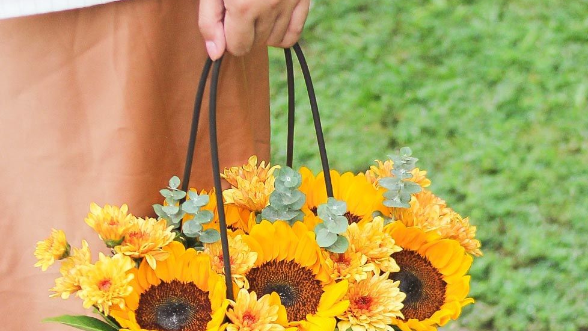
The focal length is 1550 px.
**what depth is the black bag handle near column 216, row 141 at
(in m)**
1.24

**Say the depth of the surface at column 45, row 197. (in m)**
1.32

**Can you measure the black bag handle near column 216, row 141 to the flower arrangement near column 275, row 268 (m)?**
0.11

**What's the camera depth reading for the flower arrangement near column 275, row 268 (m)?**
1.25

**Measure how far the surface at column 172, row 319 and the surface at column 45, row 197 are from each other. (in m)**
0.19

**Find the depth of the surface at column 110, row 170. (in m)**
1.31

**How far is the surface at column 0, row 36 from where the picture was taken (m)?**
1.27

